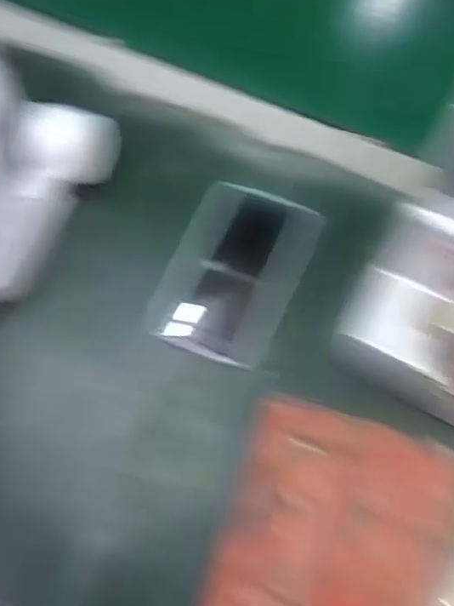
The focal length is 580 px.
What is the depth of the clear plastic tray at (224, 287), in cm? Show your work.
Opposite edges: (273, 195), (196, 354)
Actual size ≈ 14.2 cm
Size in the image = sqrt((273 - 196)^2 + (354 - 195)^2) = 177 px
Depth = focal length * actual size / size in the image = 580 * 14.2 / 177 = 46.5 cm
